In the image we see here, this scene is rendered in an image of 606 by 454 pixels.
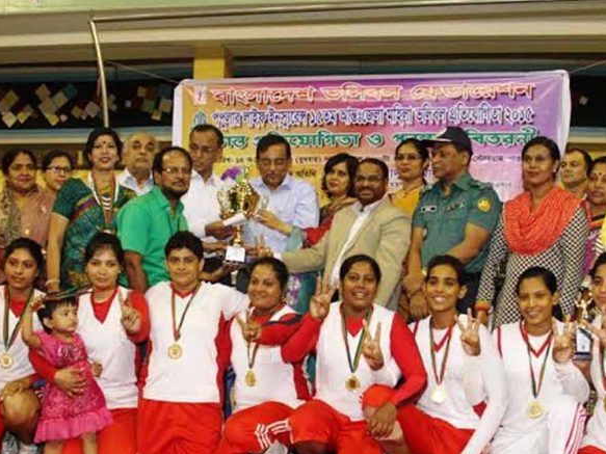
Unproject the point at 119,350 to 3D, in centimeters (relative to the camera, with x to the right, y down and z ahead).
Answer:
(-85, 57, 434)

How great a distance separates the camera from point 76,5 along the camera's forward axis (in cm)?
838

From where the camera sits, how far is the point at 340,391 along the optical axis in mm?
4101

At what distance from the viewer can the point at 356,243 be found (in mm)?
4659

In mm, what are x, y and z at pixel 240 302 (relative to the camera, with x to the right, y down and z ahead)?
(-298, 363, 4460)

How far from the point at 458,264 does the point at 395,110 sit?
2712 millimetres

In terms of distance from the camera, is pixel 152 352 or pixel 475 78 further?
pixel 475 78

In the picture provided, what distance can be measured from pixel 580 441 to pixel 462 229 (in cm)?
126

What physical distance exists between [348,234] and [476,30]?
4.36m

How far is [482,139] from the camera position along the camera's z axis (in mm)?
6295

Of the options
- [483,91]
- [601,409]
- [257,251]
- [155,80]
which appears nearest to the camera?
[601,409]

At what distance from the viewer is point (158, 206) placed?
4.65 meters

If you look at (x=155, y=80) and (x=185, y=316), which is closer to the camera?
(x=185, y=316)

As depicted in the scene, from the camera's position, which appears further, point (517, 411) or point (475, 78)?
point (475, 78)

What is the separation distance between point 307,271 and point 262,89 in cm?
232

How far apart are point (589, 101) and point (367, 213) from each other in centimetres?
667

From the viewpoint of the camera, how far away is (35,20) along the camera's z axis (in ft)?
30.5

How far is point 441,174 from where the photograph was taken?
468 centimetres

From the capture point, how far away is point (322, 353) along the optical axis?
13.6 feet

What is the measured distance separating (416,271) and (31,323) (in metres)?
1.89

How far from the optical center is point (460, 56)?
33.9 ft

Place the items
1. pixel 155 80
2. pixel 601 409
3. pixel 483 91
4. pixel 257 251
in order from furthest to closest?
pixel 155 80 > pixel 483 91 > pixel 257 251 > pixel 601 409

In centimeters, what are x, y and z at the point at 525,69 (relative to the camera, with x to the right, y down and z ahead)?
(249, -176, 1043)
